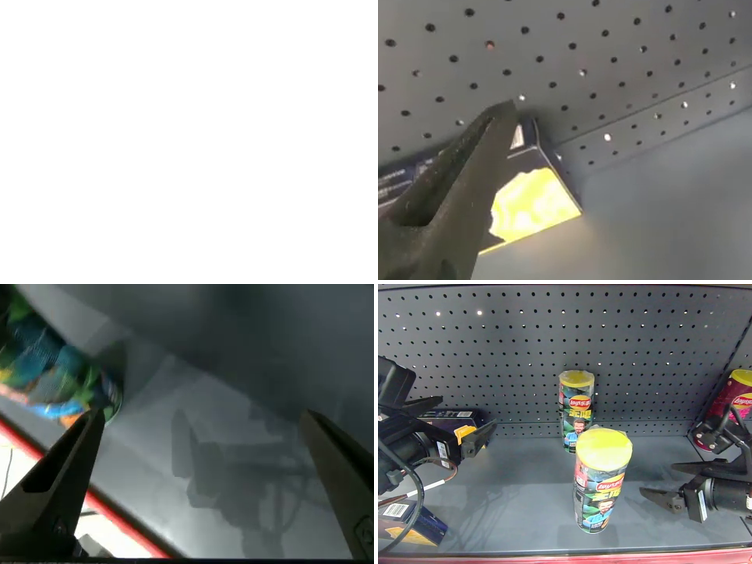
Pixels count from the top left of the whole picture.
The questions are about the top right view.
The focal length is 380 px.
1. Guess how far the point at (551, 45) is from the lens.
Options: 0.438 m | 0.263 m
0.263 m
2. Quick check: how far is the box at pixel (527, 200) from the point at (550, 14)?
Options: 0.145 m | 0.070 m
0.145 m
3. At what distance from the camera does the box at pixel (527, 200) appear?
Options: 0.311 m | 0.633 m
0.311 m
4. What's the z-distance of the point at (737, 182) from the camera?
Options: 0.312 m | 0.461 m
0.312 m
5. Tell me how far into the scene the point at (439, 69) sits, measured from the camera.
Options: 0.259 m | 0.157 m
0.259 m
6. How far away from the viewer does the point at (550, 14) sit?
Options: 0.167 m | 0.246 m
0.246 m
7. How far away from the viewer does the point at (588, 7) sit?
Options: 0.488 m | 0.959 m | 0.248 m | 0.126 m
0.248 m
